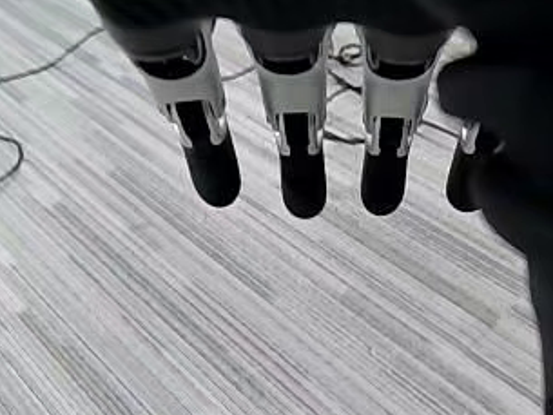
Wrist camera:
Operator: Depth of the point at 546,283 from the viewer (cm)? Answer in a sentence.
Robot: The distance from the camera to the point at 546,283 is 7 cm.
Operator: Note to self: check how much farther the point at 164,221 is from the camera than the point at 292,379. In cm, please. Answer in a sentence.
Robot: Relative to the point at 292,379, the point at 164,221 is further back by 26 cm.
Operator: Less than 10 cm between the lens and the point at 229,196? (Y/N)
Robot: N
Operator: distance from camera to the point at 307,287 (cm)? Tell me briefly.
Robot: The depth of the point at 307,287 is 80 cm.
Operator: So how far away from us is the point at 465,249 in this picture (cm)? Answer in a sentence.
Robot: The camera sees the point at 465,249 at a depth of 80 cm.
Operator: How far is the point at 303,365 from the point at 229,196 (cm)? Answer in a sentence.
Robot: The vector from the point at 303,365 to the point at 229,196 has a length of 57 cm.
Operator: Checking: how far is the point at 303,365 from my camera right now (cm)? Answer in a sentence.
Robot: From the lens, the point at 303,365 is about 70 cm away.
